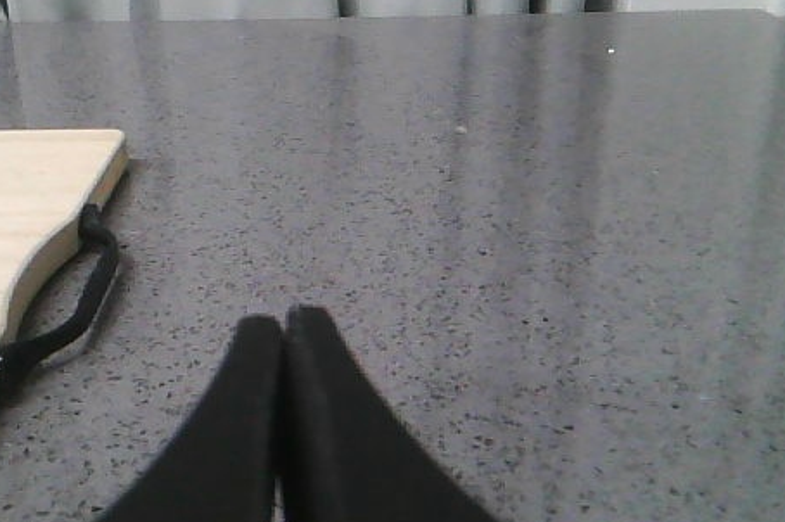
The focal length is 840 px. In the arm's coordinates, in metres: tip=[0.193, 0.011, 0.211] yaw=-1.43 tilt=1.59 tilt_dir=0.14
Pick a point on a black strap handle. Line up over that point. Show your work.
Black strap handle: pixel (61, 317)
Where the gripper would land: below the picture
Gap right in the picture ≈ -0.089 m
Gap up in the picture ≈ 0.171 m
Picture right, in the arm's axes = (cos(yaw), sin(yaw)) = (cos(-1.43), sin(-1.43)) = (0.140, -0.990)
Picture up, in the arm's axes = (-sin(yaw), cos(yaw)) = (0.990, 0.140)
Move = gap right × picture right + gap up × picture up = -0.089 × (0.140, -0.990) + 0.171 × (0.990, 0.140) = (0.157, 0.112) m
Target = tip + move = (0.193, 0.011) + (0.157, 0.112) = (0.350, 0.123) m
Length of the move = √(0.157² + 0.112²) = 0.193 m
Lined up before moving (within 0.02 m)? 0.193 ≥ 0.02, so no
